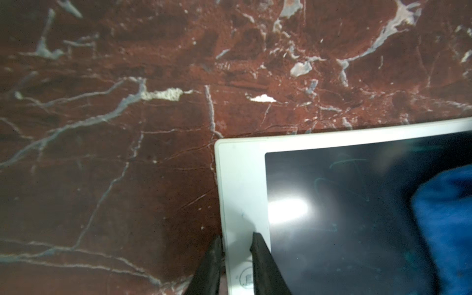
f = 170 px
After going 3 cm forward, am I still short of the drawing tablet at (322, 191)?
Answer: no
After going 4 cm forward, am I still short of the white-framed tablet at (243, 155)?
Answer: no
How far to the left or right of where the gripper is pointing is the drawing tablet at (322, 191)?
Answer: right: 2.1 in
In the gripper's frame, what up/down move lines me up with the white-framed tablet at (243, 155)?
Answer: up: 1.7 in
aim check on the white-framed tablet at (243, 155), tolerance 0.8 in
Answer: no
